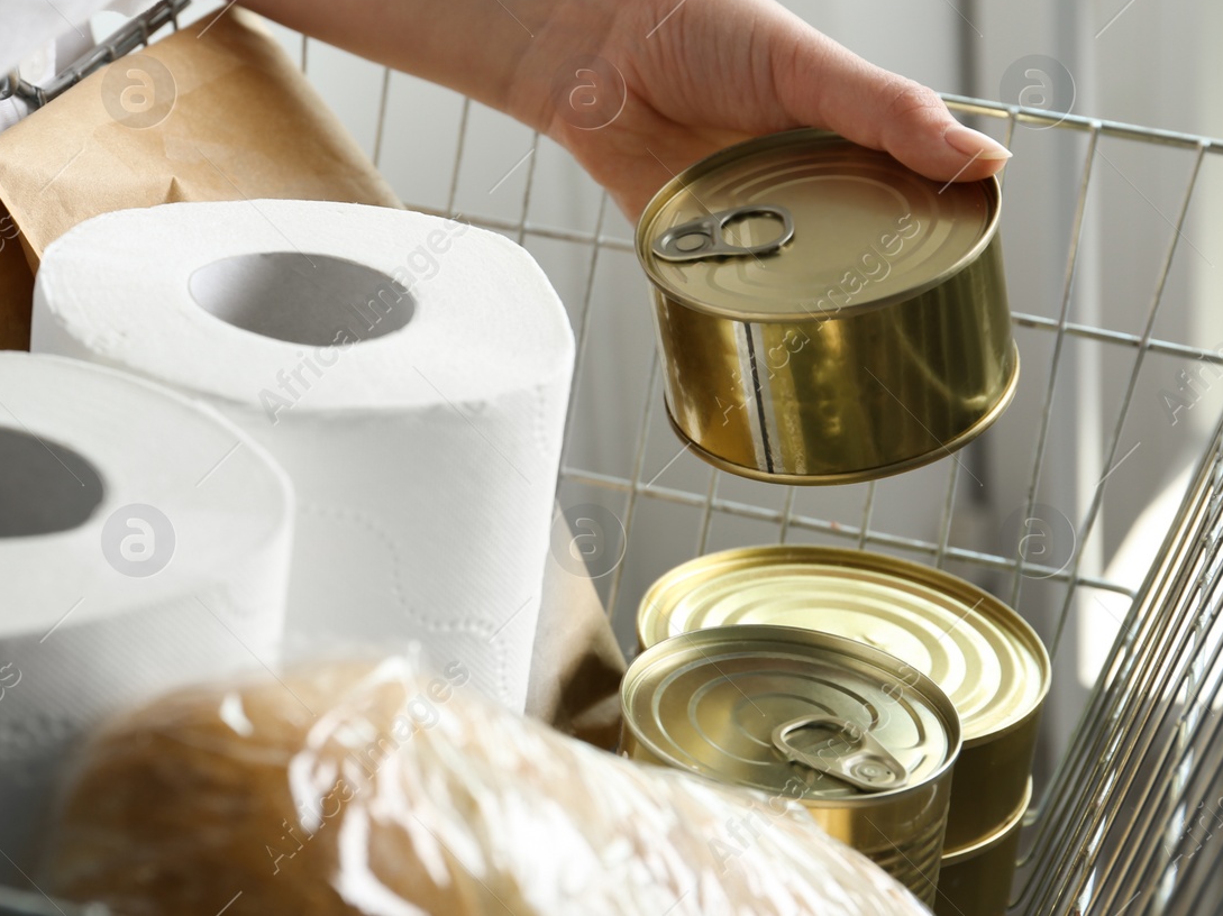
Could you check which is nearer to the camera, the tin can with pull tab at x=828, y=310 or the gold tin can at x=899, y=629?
The tin can with pull tab
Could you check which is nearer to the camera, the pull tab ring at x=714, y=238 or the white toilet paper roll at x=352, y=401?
The white toilet paper roll
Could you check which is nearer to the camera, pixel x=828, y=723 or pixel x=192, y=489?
Pixel x=192, y=489
